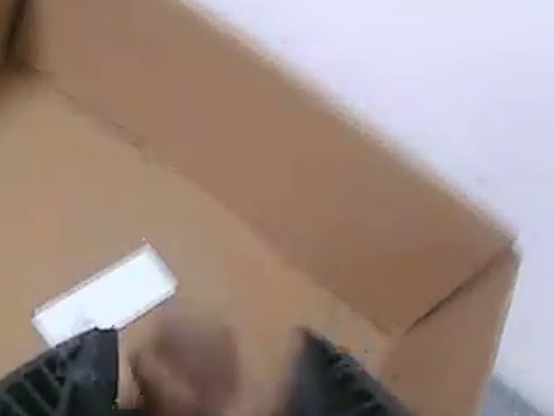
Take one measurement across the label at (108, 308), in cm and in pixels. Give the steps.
Actual span: about 1.9 cm
Edge pixels: (90, 278), (119, 327)
Span in the image = sqrt((119 - 90)^2 + (327 - 278)^2) = 57 px
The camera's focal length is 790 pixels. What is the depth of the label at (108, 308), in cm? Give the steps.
Distance = focal length * actual span / span in the image = 790 * 1.9 / 57 = 26.3 cm
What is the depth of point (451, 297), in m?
0.272
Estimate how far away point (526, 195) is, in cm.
26.9
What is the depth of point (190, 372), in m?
0.258
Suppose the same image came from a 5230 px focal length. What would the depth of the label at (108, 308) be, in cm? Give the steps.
Distance = focal length * actual span / span in the image = 5230 * 1.9 / 57 = 174.3 cm
